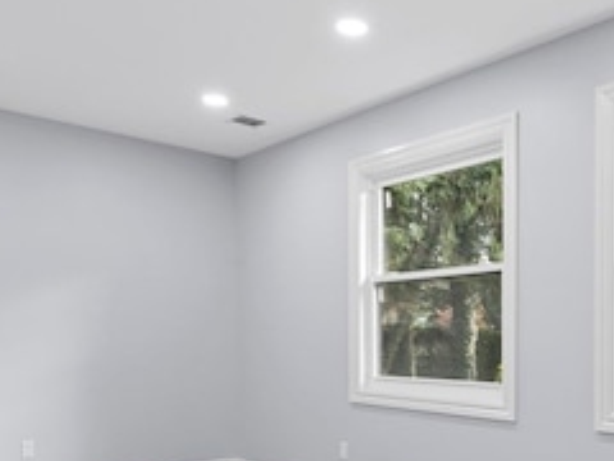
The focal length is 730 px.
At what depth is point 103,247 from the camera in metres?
5.56

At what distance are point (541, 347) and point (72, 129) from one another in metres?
3.67

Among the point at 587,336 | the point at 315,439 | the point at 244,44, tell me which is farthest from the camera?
the point at 315,439

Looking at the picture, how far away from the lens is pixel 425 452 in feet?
13.3

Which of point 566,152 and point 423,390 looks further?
point 423,390

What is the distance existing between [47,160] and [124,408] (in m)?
1.79

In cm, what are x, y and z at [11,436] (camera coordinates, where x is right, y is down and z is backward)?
(-189, 138, -501)

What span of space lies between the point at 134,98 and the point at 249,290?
1735mm

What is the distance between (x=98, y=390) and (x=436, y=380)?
2.51 meters

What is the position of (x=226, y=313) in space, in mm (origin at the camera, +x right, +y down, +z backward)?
(-611, 693, -6012)

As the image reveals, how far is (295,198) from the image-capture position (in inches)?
215

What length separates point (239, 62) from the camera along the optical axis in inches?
166

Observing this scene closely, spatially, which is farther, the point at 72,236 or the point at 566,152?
the point at 72,236

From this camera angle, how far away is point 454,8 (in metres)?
3.40

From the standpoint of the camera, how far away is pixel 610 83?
3252 millimetres

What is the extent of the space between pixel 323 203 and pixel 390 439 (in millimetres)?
1714

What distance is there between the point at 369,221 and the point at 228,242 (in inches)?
64.1

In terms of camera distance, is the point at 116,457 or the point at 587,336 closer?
the point at 587,336

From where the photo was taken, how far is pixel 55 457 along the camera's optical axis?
16.9ft

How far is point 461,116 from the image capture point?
4.09 m

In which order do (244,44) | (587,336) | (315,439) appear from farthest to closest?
1. (315,439)
2. (244,44)
3. (587,336)

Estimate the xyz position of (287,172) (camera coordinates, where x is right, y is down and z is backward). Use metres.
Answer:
(-0.10, -0.39, -5.58)

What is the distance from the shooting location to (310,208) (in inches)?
209
